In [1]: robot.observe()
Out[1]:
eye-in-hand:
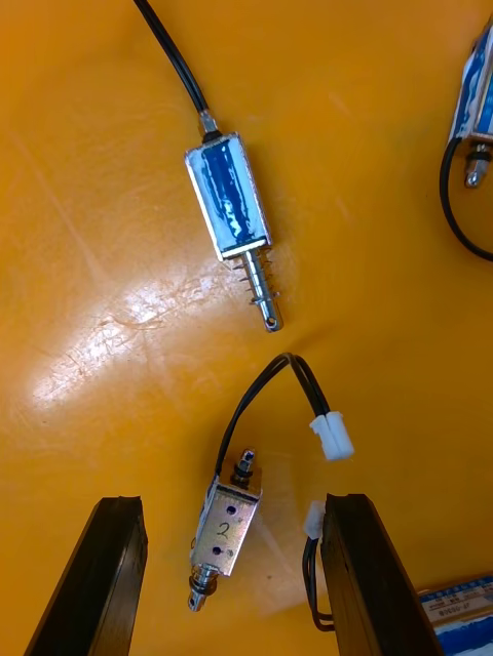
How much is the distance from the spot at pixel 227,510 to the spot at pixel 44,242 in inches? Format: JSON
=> {"answer_in": 4.0}
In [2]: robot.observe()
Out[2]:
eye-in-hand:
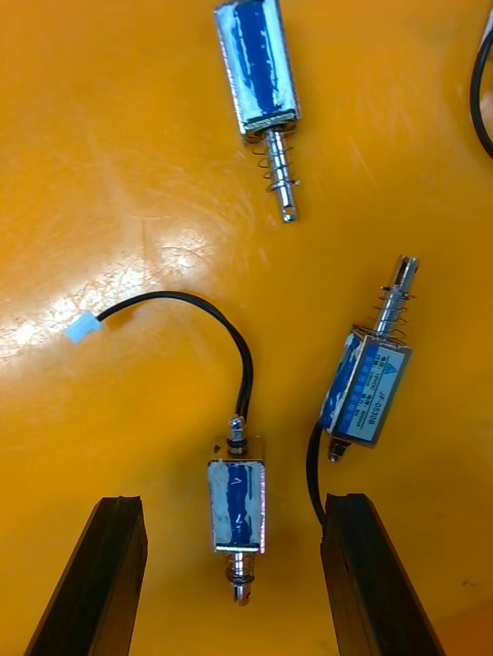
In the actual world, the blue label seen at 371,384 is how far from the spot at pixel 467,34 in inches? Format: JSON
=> {"answer_in": 3.9}
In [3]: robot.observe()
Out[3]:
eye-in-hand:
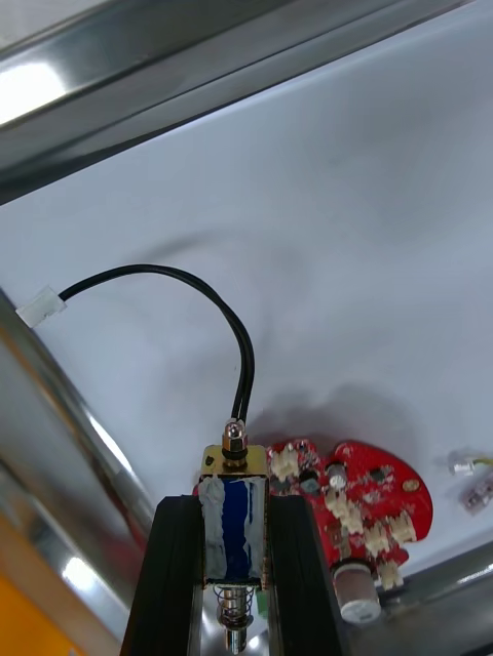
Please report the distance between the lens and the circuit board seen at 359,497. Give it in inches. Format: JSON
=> {"answer_in": 5.9}
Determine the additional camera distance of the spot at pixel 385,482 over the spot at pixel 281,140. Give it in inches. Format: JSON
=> {"answer_in": 1.3}
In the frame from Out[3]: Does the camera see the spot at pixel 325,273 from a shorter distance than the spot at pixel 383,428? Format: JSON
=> {"answer": true}
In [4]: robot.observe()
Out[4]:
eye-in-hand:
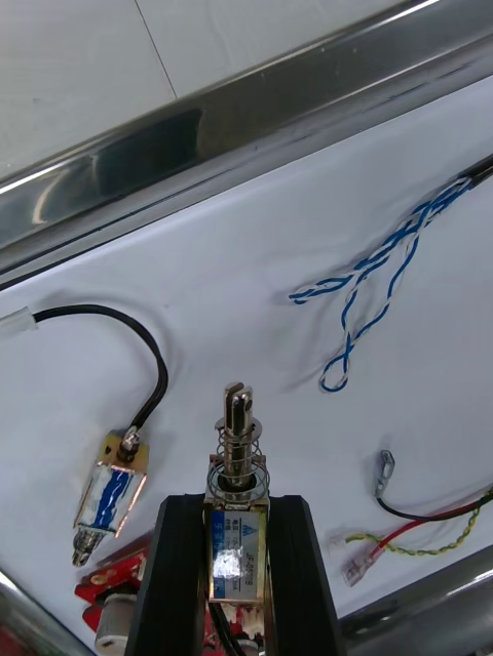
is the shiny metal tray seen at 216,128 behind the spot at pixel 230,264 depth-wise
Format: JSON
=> {"answer": false}
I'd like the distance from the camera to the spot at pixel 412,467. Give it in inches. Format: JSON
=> {"answer_in": 6.7}
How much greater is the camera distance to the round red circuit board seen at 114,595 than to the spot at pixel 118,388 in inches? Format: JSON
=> {"answer_in": 0.9}
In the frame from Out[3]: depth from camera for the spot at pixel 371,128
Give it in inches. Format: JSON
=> {"answer_in": 4.5}
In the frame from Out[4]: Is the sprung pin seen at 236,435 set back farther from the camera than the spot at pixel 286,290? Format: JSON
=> {"answer": false}
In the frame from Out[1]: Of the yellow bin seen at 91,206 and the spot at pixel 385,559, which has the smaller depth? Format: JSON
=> {"answer": "spot at pixel 385,559"}
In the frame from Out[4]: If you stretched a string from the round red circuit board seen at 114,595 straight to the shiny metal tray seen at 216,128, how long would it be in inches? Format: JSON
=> {"answer_in": 6.6}
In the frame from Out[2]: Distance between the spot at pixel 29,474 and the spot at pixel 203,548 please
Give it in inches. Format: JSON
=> {"answer_in": 2.4}
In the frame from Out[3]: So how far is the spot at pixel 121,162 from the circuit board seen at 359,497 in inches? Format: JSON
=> {"answer_in": 5.5}
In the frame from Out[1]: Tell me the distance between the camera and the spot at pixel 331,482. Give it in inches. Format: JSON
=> {"answer_in": 5.1}
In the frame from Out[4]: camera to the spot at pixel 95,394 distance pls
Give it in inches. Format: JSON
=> {"answer_in": 5.1}
